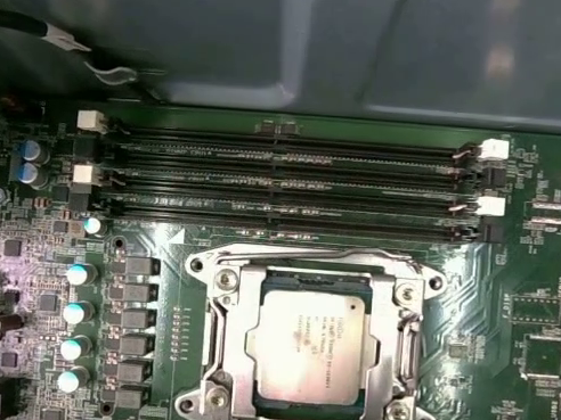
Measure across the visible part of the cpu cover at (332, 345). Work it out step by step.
Real size ≈ 8.3 cm
Edges: (205, 338), (420, 351)
Size in the image = sqrt((420 - 205)^2 + (351 - 338)^2) = 215 px
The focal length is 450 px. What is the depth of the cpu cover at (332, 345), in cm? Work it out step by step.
Depth = focal length * real size / size in the image = 450 * 8.3 / 215 = 17.4 cm
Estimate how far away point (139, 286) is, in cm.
17.2
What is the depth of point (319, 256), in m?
0.173
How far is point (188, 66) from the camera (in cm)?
15.8
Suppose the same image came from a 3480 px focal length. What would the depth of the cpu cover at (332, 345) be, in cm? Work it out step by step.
Depth = focal length * real size / size in the image = 3480 * 8.3 / 215 = 134.3 cm
